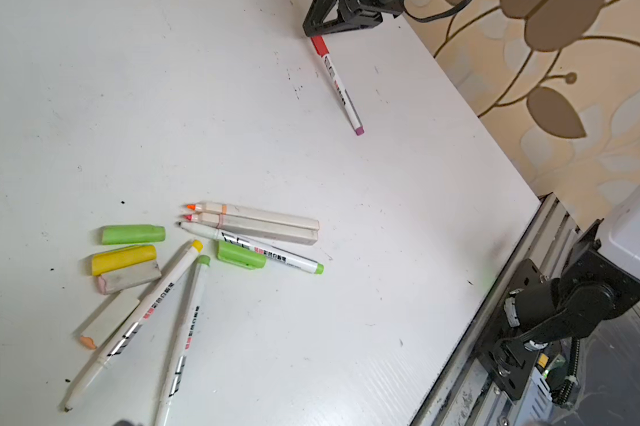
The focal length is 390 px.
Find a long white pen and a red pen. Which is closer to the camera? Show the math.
Long white pen: pixel (153, 298), depth ≈ 27.2 cm
Red pen: pixel (318, 39), depth ≈ 48.3 cm
Compare the depths: 27.2 < 48.3
Answer: long white pen
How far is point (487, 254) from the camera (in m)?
0.52
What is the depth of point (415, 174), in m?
0.51
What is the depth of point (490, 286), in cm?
49.0
